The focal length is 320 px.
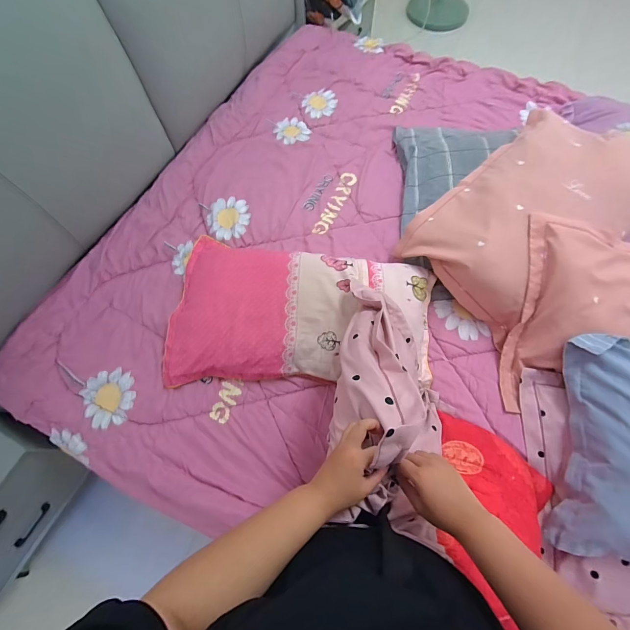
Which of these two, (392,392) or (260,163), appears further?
(260,163)

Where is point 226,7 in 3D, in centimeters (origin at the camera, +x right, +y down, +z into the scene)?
(-28.2, -98.0, 103.4)

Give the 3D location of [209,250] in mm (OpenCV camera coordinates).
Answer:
(-290, -177, 893)

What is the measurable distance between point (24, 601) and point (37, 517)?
1.420 ft

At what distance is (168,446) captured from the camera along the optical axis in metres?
0.754

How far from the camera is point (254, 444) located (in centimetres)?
76.4

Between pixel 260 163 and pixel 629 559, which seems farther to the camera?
pixel 260 163

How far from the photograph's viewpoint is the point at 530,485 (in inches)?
25.11

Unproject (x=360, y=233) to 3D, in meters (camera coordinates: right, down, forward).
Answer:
(0.135, -0.243, 0.969)

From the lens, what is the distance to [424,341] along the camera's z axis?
815 mm

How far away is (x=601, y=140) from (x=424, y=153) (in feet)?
1.407

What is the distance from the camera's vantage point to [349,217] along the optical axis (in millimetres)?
1000

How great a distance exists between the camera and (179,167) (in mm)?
1047

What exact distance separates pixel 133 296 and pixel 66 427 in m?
0.356

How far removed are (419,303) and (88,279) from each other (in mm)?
905

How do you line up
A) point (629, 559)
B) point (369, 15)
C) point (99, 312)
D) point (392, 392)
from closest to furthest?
point (392, 392), point (629, 559), point (99, 312), point (369, 15)

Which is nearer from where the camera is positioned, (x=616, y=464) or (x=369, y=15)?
(x=616, y=464)

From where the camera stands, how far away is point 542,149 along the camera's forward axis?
817mm

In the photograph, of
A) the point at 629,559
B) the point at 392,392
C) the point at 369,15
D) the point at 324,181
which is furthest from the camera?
the point at 369,15

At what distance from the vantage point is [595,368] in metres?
0.681

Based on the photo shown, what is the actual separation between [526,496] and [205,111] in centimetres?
139.4

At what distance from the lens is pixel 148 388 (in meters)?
0.810

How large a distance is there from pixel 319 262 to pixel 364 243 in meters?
0.212
